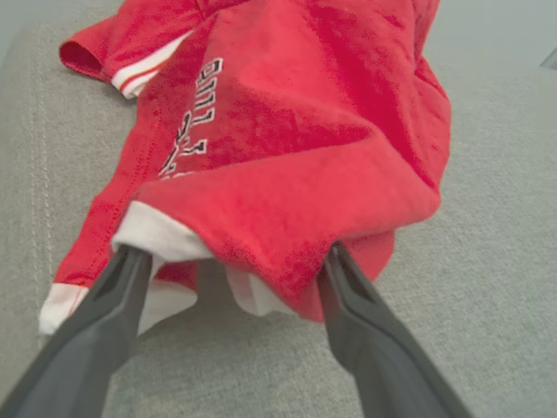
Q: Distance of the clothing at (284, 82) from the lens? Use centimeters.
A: Somewhere near 15.6 centimeters.
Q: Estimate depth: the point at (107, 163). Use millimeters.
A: It's about 213 millimeters away.
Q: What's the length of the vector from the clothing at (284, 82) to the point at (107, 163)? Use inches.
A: Estimated: 4.5 inches.
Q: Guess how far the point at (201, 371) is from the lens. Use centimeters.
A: It's roughly 15.8 centimeters from the lens.
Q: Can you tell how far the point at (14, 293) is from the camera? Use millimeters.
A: Approximately 181 millimeters.
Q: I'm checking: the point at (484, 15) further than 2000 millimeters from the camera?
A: no
